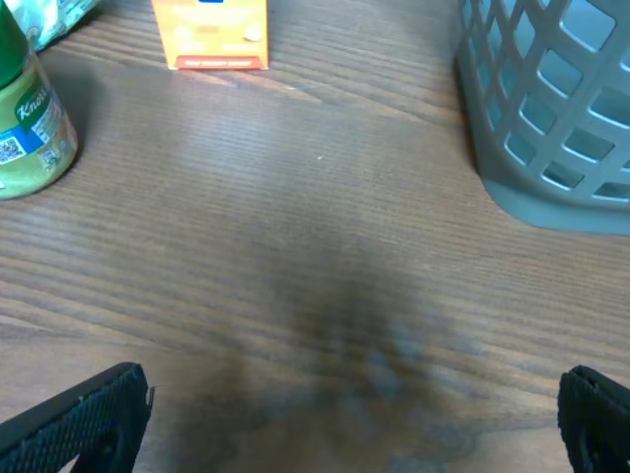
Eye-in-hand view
Question: How far is the container at column 616, row 86 displaced sideways from the gripper fingers?
Answer: 0.108 m right

Question: how far to strafe and how far to raise or lower to aim at the orange Redoxon box at column 213, row 30
Answer: 0.089 m left; 0.071 m up

Question: how much left or right till im lined up with the white packet at column 41, row 20
Answer: 0.202 m left

Question: What lateral correction lines the TCP up with the green-lidded jar at column 3, row 142?
Answer: 0.158 m left

Question: gripper pushed 0.087 m where it points... still short of the green-lidded jar at column 3, row 142?
Answer: yes

Question: If the hand keeps moving straight where it points, how far until the fingertips are level with the orange Redoxon box at column 213, row 30?
Answer: ~0.230 m

Question: gripper pushed 0.2 m where it points... still short of the container at column 616, row 86?
Answer: no

Question: In the wrist cam view, is the white packet at column 41, row 20 up or down from where the gripper points, and by how much?
Answer: 0.078 m up

